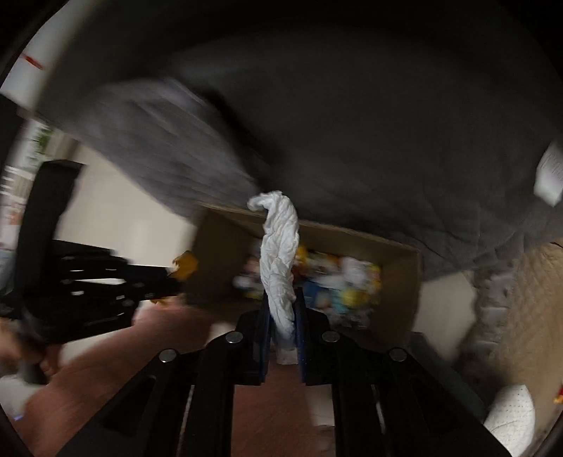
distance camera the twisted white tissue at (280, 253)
4.9 inches
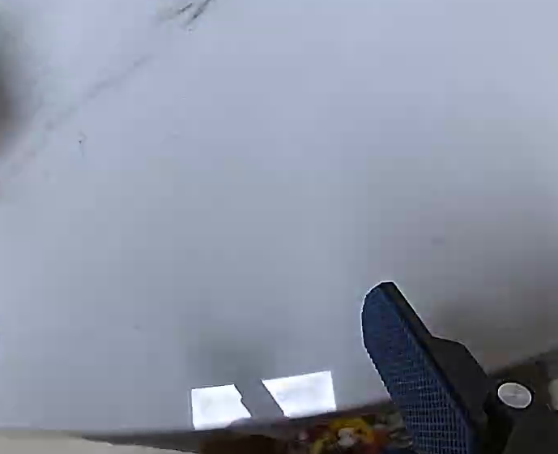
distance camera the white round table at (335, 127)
8.8 inches
